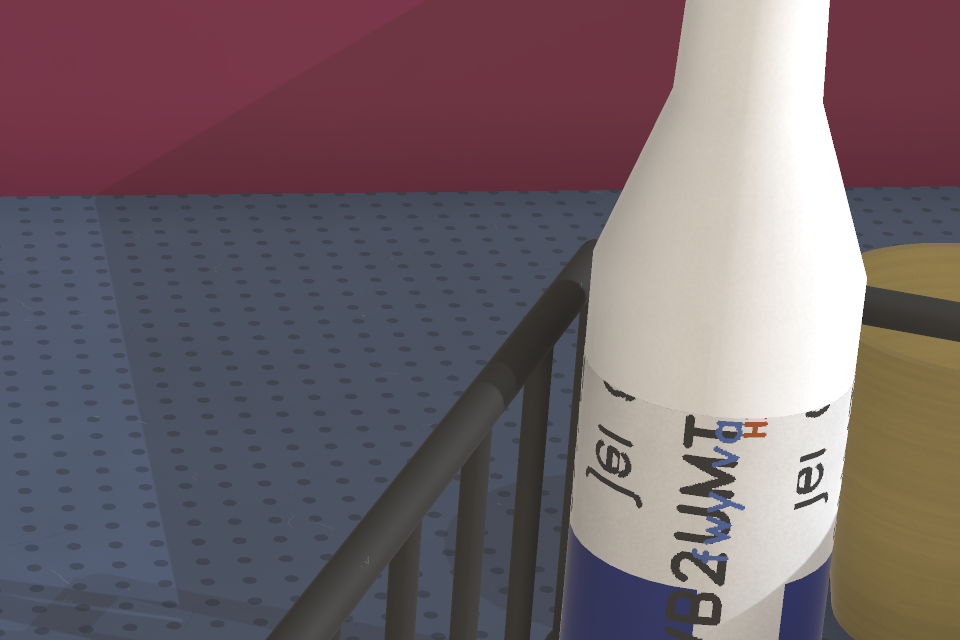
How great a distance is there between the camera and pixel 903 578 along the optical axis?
2.444 feet

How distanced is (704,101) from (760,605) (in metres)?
0.113

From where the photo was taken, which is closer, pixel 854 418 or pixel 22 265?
pixel 854 418

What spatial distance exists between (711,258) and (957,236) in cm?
45.2

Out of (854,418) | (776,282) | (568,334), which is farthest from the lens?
(568,334)

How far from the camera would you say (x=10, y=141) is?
101.1cm

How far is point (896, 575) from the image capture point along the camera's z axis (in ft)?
2.448

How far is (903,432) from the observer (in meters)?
0.724

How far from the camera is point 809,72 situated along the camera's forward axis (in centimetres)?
60.7

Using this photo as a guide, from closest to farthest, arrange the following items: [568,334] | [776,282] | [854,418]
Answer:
[776,282] < [854,418] < [568,334]

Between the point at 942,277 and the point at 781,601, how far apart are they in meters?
0.175

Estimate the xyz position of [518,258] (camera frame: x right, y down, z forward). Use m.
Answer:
(0.013, -0.021, 0.997)

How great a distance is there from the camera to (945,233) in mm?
1046

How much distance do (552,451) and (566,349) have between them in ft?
0.247

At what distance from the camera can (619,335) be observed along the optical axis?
2.046 ft

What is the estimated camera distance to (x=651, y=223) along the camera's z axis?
61.6 centimetres

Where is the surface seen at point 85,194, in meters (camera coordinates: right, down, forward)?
(-0.139, -0.044, 1.025)

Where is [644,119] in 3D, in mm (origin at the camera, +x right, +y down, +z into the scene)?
(60, -73, 1055)

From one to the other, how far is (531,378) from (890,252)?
0.157 meters

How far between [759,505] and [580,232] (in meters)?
0.403

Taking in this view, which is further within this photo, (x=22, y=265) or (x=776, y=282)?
(x=22, y=265)

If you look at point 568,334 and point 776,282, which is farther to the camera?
point 568,334

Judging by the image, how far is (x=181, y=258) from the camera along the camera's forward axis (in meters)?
0.978
